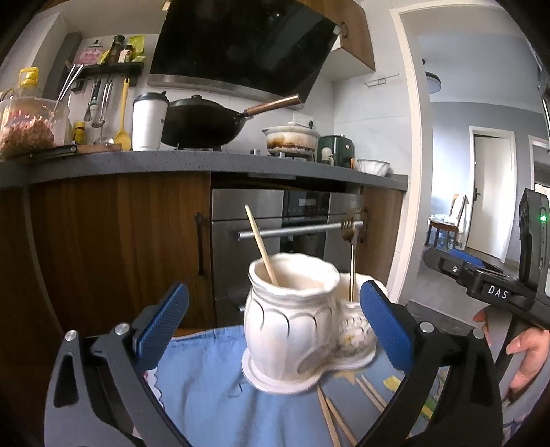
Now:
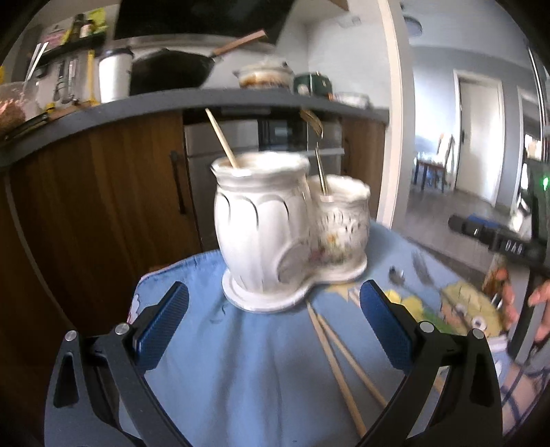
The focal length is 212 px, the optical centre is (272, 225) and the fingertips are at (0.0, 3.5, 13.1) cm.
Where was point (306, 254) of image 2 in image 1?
[325, 353]
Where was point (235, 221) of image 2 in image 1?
[267, 329]
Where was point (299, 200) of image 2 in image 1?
[327, 313]
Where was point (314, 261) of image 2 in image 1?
[330, 355]
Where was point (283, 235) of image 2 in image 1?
[309, 343]
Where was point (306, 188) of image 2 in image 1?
[334, 300]
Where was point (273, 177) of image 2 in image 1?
[308, 300]
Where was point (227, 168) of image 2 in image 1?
[265, 283]
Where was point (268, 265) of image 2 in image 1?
[291, 364]
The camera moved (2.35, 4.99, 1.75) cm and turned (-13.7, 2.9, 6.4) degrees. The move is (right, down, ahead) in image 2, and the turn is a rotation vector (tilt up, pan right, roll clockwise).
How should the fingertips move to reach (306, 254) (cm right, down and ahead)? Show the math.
Match in image 1: (325, 353)
Lens distortion: too large to triangulate
Estimated depth ≈ 18.9 cm
Right of the camera = (x − centre x) × depth / focal length = (306 − 272) × 18.9 / 212 = 3.0 cm
Down from the camera = (y − centre y) × depth / focal length = (254 − 225) × 18.9 / 212 = 2.6 cm
From the fingertips = (right, down, depth) − fingertips = (3.0, 2.6, 18.9) − (0.0, 3.5, 13.1) = (3.0, -0.9, 5.8) cm
Would the fingertips close on that exact spot? no
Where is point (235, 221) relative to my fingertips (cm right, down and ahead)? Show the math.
Match in image 1: (267, 329)
Lens distortion: too large to triangulate
Estimated depth ≈ 16.4 cm
Right of the camera = (x − centre x) × depth / focal length = (235 − 272) × 16.4 / 212 = -2.9 cm
Down from the camera = (y − centre y) × depth / focal length = (221 − 225) × 16.4 / 212 = -0.3 cm
From the fingertips = (right, down, depth) − fingertips = (-2.9, -0.3, 16.4) − (0.0, 3.5, 13.1) = (-2.9, -3.8, 3.3) cm
Would the fingertips close on that exact spot? no
